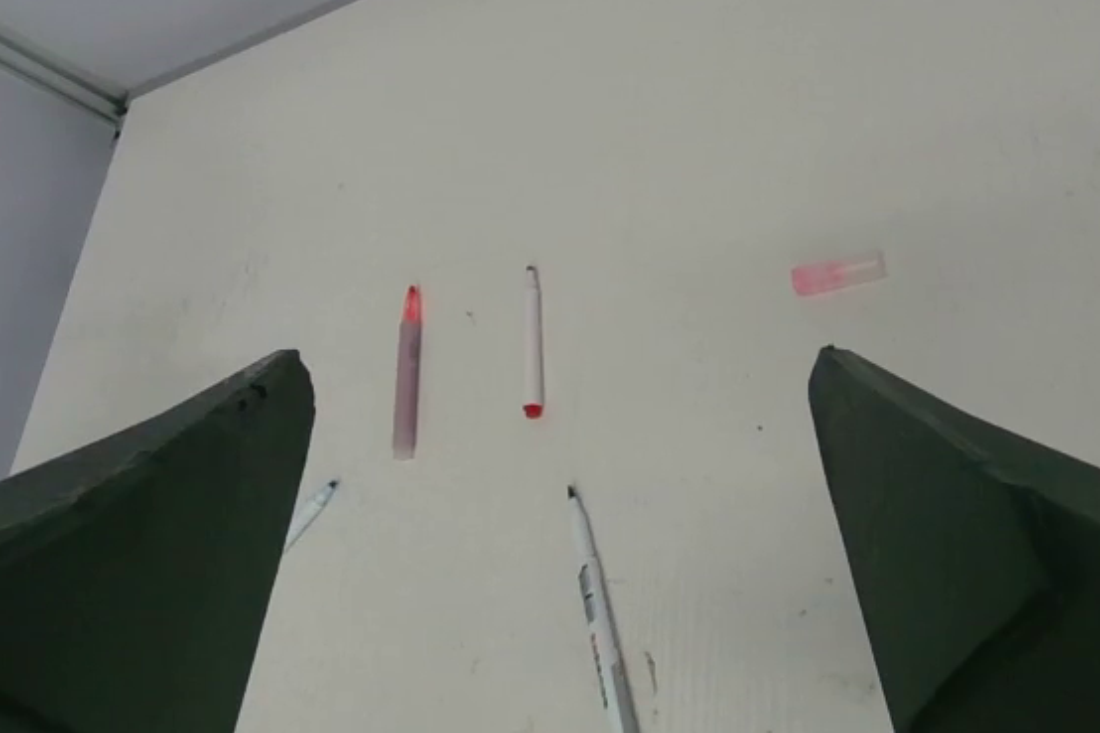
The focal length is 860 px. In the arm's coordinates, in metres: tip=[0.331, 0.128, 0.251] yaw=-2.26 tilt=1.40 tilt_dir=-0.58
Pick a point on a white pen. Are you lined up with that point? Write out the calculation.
White pen: pixel (596, 602)
Spot straight below the gripper: (900, 555)
Error right in the image ~ -0.134 m
Error up in the image ~ -0.008 m
Image right, in the arm's axes = (cos(yaw), sin(yaw)) = (cos(-2.26), sin(-2.26)) = (-0.636, -0.772)
Image up, in the arm's axes = (-sin(yaw), cos(yaw)) = (0.772, -0.636)
Move = error right * image right + error up * image up = -0.134 * (-0.636, -0.772) + (-0.008) * (0.772, -0.636) = (0.079, 0.109) m
Goal = tip + move = (0.331, 0.128) + (0.079, 0.109) = (0.410, 0.237) m
Length of the move = sqrt(0.079**2 + 0.109**2) = 0.135 m
Lined up (within 0.02 m)? 0.135 >= 0.02, so no
